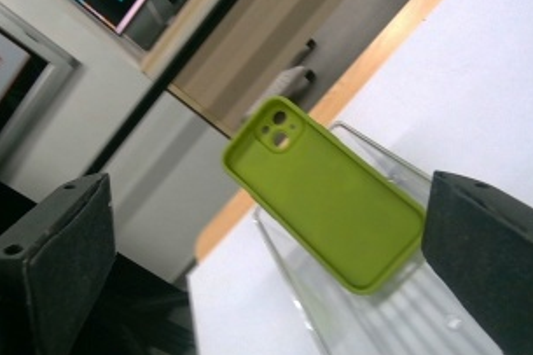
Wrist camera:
How wide does the hand have to open to take the green case? Round it. Tell me briefly.
I'd put it at 7 centimetres.
Guess how far the green case is from the lens. Round it. Tell me briefly.
Approximately 27 centimetres.
